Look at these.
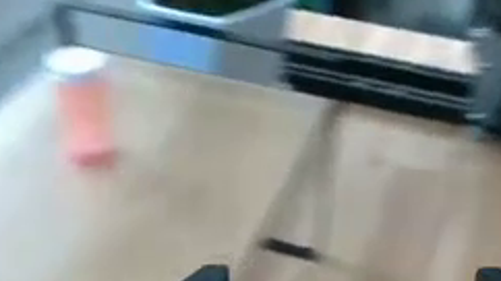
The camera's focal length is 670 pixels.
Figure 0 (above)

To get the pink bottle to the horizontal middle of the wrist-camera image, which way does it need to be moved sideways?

right

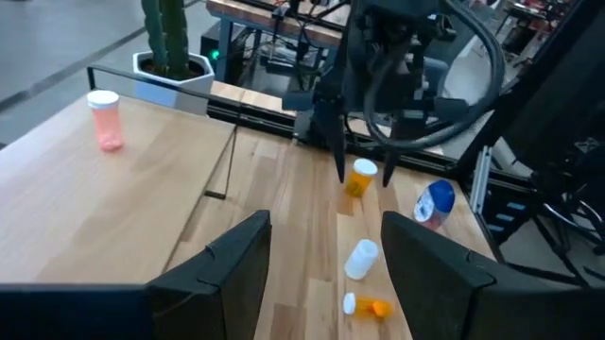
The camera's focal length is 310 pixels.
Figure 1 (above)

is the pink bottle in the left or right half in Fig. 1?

left

